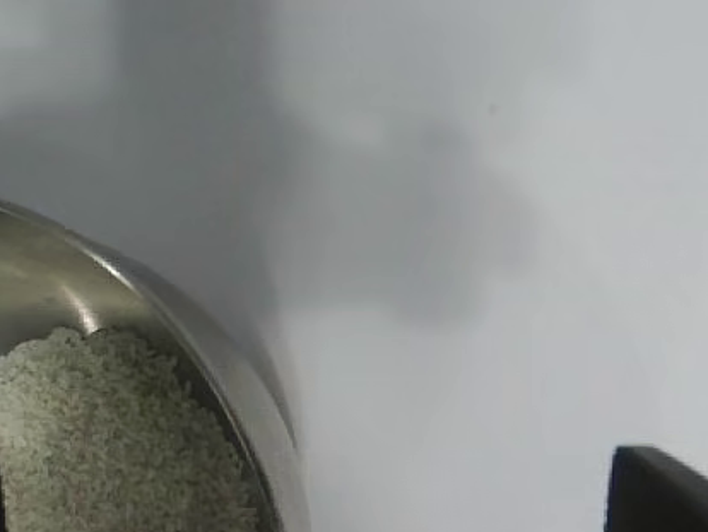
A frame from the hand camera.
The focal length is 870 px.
The depth of the point at (212, 158) is 11.0 inches.
The point at (481, 269) has a depth from the camera of 10.3 inches.
The point at (452, 62) lies at a distance from the point at (481, 269) of about 2.4 inches.
Measured point to point, the point at (618, 372) and the point at (212, 158) are 5.4 inches apart.
